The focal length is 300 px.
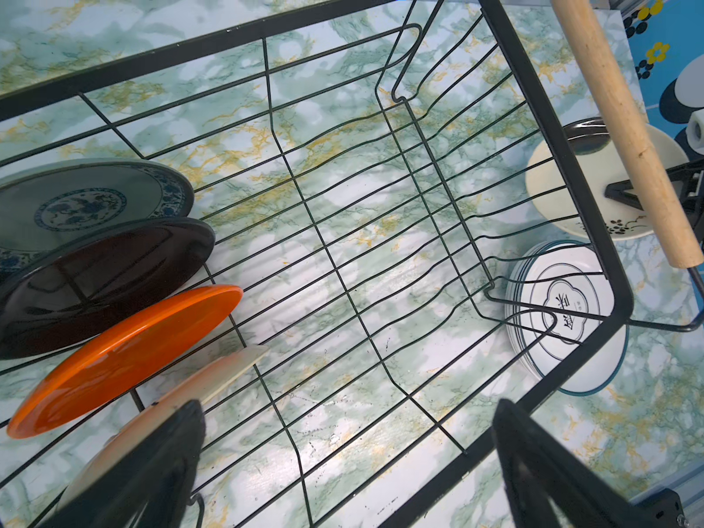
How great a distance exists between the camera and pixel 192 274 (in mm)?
291

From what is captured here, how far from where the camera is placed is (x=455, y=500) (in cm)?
37.2

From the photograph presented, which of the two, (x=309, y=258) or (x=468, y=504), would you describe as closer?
(x=309, y=258)

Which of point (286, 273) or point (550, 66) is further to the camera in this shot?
point (550, 66)

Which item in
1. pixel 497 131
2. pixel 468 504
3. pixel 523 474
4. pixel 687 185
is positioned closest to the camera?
pixel 523 474

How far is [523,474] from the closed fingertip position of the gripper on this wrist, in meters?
0.049

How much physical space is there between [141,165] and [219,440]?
0.254 meters

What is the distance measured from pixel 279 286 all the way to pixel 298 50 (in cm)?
27.1

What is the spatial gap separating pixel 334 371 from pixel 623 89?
1.109 feet

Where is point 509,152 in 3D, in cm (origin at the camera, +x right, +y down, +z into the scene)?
(22.7, -15.1, 42.4)

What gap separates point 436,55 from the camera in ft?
1.317

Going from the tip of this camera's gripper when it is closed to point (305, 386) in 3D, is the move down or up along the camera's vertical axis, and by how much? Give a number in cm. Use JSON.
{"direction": "down", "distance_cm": 7.9}

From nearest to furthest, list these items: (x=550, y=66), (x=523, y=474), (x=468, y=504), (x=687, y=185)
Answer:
(x=523, y=474)
(x=687, y=185)
(x=468, y=504)
(x=550, y=66)

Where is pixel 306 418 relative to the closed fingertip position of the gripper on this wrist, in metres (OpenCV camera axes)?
(-0.046, 0.110, 0.233)

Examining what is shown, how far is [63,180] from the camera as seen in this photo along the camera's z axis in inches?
7.17

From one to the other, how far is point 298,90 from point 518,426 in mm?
373

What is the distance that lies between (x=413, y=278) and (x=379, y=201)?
0.099 meters

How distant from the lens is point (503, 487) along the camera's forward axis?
0.066m

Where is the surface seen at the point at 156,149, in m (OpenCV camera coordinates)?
(-0.208, -0.114, 0.304)

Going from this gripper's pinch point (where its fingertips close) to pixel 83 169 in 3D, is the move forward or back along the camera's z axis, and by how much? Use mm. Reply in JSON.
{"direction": "forward", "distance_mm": 85}

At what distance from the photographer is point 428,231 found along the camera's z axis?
0.378 meters

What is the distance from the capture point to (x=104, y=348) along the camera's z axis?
0.163 metres

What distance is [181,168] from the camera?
30.9 cm

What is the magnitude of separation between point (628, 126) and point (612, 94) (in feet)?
0.081

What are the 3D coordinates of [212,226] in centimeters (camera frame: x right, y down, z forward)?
(-15.0, -3.9, 31.4)

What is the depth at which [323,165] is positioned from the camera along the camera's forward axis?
0.347 meters

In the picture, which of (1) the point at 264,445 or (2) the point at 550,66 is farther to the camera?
(2) the point at 550,66
